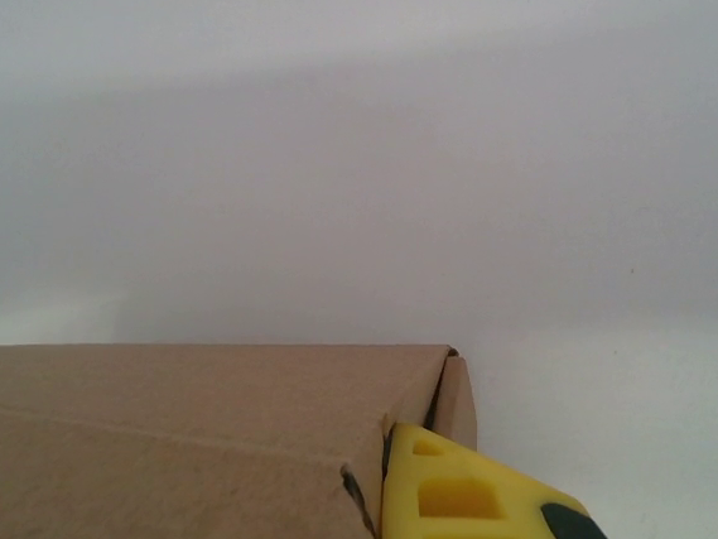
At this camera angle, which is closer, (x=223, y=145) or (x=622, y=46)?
(x=622, y=46)

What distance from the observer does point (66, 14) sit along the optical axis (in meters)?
0.257

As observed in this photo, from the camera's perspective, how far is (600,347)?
0.553 ft

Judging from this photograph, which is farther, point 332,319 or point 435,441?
point 332,319

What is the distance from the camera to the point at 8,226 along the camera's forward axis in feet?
0.787

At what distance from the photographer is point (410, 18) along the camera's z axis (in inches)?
8.28

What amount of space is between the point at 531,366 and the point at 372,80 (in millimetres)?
133

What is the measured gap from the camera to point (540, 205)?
18.3cm

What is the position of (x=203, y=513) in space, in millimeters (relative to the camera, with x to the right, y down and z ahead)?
(-19, 31, 62)

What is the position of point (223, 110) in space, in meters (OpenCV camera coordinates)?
(-0.061, -0.072, 0.224)

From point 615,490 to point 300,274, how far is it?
0.136 m

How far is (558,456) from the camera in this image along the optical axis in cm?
16.5

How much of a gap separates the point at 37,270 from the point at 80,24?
5.02 inches

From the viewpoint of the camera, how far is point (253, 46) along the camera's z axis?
22.7 centimetres

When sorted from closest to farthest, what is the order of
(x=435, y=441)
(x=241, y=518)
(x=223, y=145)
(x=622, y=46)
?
(x=241, y=518) < (x=435, y=441) < (x=622, y=46) < (x=223, y=145)

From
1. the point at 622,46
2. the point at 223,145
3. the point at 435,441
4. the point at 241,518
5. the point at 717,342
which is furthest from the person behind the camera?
the point at 223,145

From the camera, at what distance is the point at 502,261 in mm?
182

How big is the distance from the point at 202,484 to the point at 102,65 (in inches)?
9.63

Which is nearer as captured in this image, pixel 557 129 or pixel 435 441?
pixel 435 441

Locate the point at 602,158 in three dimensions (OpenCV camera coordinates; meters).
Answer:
(0.091, -0.042, 0.180)

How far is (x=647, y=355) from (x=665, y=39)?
0.121 meters

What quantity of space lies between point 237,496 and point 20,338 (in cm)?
21.0

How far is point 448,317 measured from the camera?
0.600ft
